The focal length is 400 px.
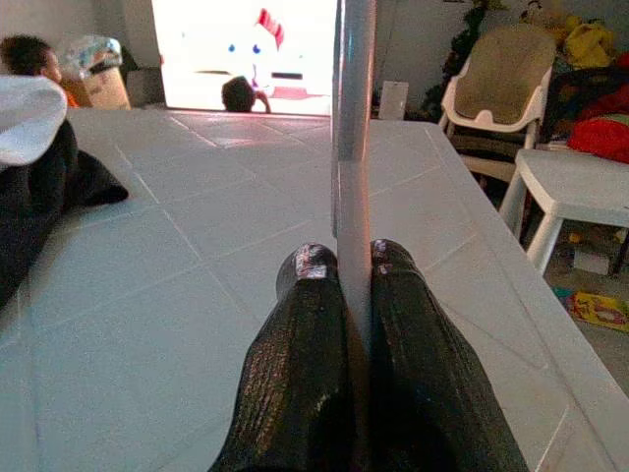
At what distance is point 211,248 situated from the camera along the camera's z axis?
11.28 inches

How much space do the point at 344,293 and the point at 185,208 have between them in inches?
11.33

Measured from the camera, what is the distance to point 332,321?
67 millimetres

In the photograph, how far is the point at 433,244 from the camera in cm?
31.5

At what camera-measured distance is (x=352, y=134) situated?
9.0 cm

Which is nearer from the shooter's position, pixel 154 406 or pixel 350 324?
pixel 350 324

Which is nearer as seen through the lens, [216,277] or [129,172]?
[216,277]

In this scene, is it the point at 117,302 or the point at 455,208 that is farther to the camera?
the point at 455,208

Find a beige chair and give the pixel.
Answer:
[490, 83]

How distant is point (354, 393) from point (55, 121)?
0.417m

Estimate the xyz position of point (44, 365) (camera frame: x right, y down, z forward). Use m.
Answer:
(-0.130, 0.064, 0.191)

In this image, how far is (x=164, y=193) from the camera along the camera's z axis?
365 mm

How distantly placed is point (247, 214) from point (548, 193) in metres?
1.099

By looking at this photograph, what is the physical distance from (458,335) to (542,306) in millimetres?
222

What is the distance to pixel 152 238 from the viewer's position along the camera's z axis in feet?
0.972

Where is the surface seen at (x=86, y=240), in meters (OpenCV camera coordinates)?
(-0.165, 0.007, 0.288)

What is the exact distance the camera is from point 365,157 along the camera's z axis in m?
0.092

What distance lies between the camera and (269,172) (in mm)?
427
